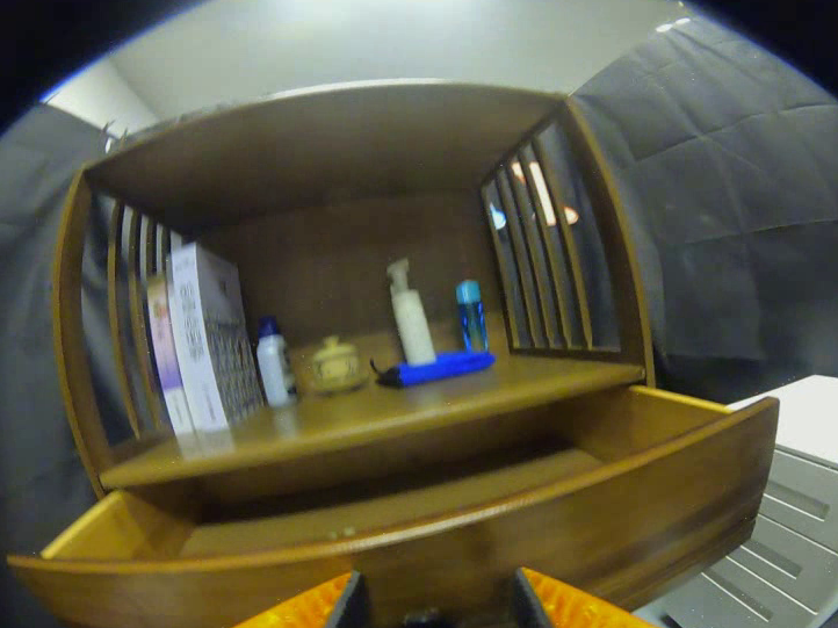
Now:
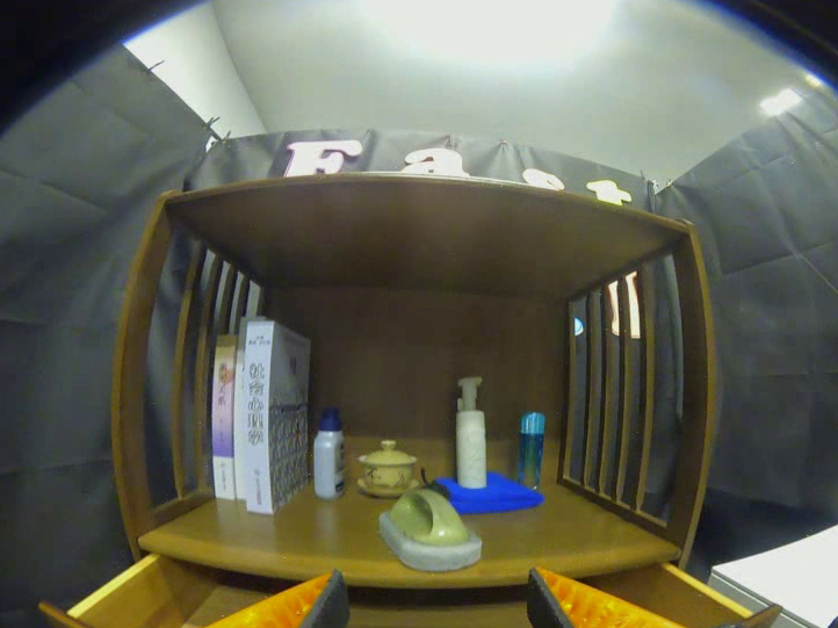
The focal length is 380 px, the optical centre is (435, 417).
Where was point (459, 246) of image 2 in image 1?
[354, 148]
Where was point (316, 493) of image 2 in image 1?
[270, 404]
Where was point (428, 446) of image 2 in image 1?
[373, 340]
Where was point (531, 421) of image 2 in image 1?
[465, 290]
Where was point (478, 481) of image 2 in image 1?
[427, 356]
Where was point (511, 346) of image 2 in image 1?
[430, 236]
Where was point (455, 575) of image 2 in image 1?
[419, 421]
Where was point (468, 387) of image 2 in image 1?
[397, 272]
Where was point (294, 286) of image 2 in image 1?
[212, 227]
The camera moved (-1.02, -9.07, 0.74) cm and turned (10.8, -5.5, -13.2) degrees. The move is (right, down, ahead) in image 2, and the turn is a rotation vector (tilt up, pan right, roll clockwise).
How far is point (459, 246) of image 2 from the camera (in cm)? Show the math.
Same point in image 1: (354, 148)
Lens distortion: too large to triangulate
Depth by eye ≈ 43.4 cm
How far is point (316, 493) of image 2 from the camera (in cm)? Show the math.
Same point in image 1: (270, 404)
Lens distortion: too large to triangulate
Depth by eye ≈ 48.4 cm
